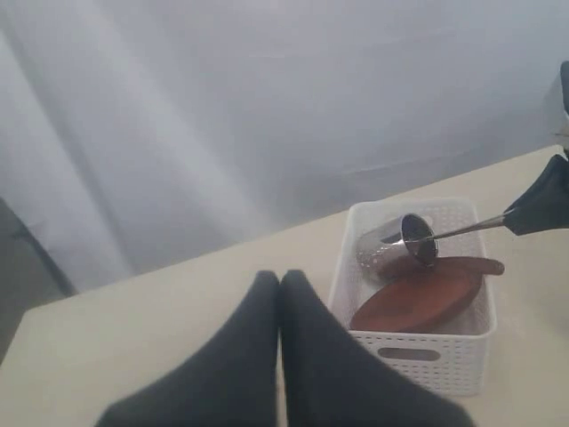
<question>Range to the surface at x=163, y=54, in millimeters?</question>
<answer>829 millimeters</answer>
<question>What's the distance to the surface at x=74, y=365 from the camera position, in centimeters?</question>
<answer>56.5 centimeters</answer>
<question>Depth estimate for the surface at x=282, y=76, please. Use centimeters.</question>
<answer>89.2 centimeters</answer>
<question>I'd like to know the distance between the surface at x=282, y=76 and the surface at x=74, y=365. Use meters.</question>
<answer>0.622 meters</answer>
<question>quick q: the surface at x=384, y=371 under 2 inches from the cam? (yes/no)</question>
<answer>no</answer>
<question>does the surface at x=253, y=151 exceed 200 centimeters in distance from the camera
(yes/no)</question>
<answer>no</answer>
